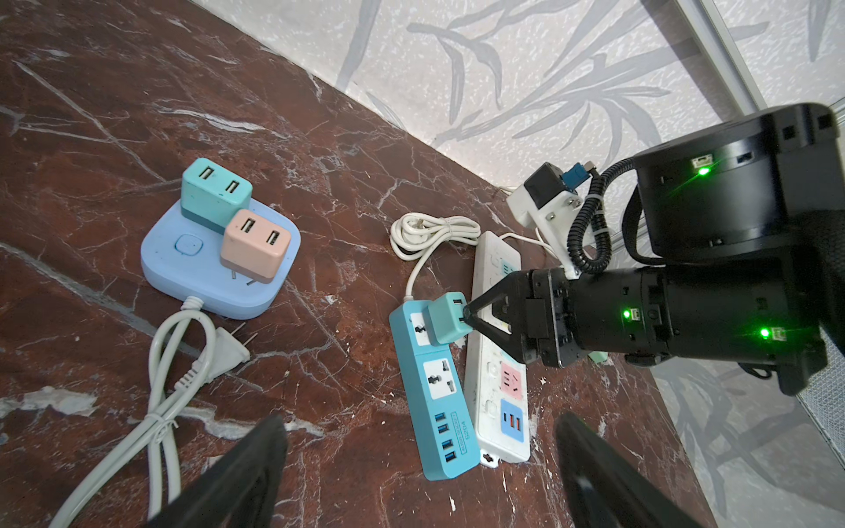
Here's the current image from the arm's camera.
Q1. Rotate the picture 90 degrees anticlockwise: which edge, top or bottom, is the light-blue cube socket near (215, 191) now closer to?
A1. bottom

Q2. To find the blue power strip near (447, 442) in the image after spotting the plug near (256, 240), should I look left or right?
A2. right

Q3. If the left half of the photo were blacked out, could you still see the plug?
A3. no

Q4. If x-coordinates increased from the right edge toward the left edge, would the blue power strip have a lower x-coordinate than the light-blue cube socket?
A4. yes

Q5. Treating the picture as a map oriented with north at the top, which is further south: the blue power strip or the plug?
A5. the blue power strip

